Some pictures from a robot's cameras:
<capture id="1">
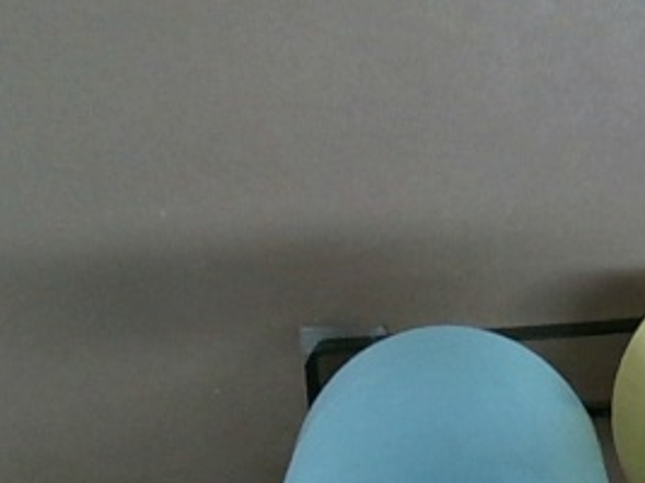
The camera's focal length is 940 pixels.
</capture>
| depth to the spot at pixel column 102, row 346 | 0.31 meters |
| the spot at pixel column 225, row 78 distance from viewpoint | 0.30 meters |
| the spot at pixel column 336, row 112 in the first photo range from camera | 0.29 meters |
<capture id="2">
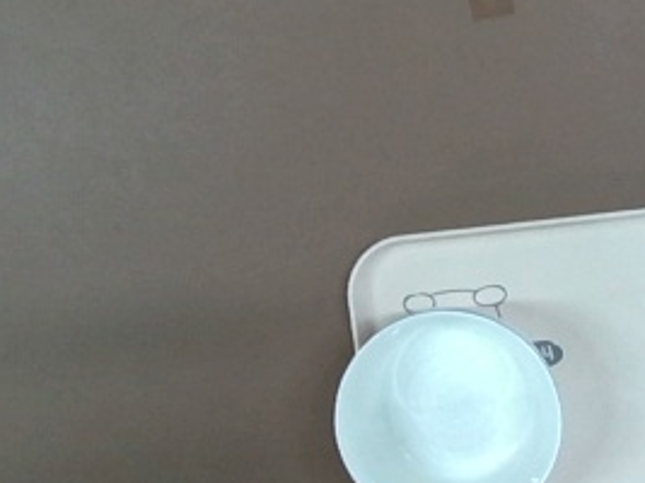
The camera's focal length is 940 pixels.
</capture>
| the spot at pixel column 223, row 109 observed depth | 0.55 meters |
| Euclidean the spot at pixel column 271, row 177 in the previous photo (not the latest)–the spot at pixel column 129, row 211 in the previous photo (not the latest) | 0.05 meters |
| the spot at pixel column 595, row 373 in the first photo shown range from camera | 0.29 meters |
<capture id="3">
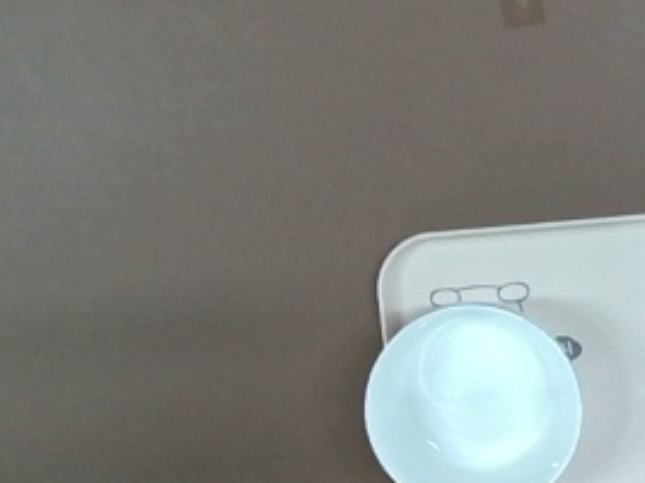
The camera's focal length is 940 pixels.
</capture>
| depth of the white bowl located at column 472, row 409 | 0.54 meters |
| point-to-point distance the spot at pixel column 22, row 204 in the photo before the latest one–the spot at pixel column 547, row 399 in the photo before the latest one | 0.32 meters |
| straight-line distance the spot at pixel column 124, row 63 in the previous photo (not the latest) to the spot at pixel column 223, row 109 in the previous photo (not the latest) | 0.06 meters |
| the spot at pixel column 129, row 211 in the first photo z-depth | 0.31 meters |
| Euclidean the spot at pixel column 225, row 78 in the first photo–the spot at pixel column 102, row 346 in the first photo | 0.09 meters |
